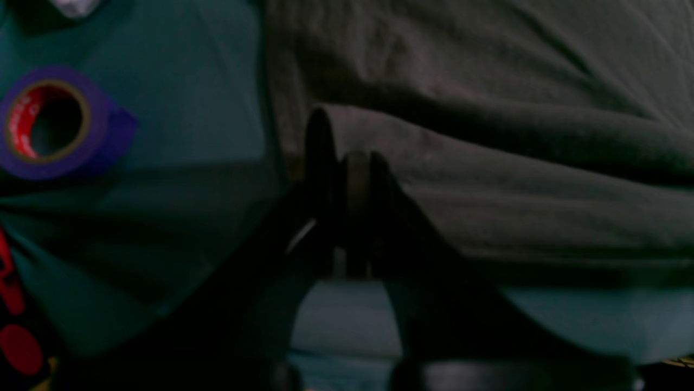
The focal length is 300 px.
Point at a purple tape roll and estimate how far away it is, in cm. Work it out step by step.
Position in the image: (54, 83)
Opposite edges: (68, 68), (68, 176)
Apparent size = 176 - 68 = 108 px
True size ≈ 4.7 cm
Depth = focal length · true size / apparent size = 300 · 4.7 / 108 = 13.1 cm
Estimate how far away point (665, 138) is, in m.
0.17
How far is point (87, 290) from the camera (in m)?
0.12
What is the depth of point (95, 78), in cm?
14.0
